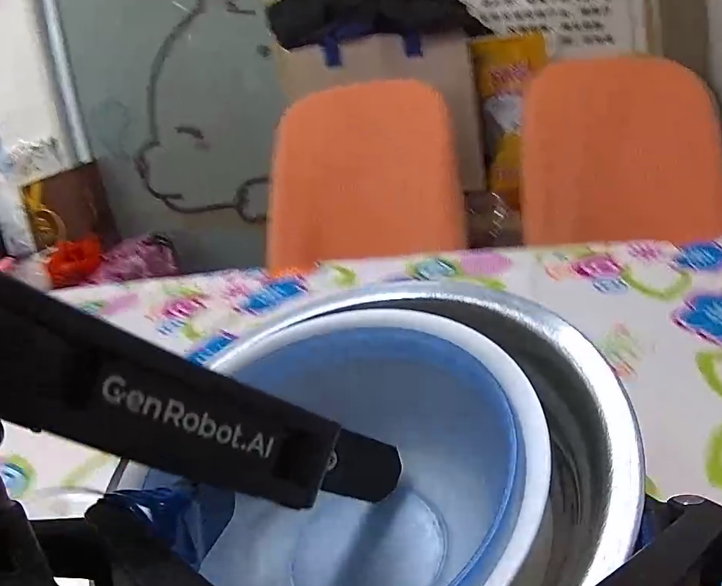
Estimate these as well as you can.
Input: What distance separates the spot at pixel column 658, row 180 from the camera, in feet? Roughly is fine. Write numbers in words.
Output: three feet
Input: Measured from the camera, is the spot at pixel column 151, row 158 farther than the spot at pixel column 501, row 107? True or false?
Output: true
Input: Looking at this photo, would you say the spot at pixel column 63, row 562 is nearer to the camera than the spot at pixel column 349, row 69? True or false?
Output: true
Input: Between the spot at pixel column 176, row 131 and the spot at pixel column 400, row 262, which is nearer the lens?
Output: the spot at pixel column 400, row 262
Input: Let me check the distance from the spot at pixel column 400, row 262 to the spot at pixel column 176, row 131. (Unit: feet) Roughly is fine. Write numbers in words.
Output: four feet
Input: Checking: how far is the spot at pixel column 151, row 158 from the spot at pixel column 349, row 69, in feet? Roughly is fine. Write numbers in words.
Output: three feet
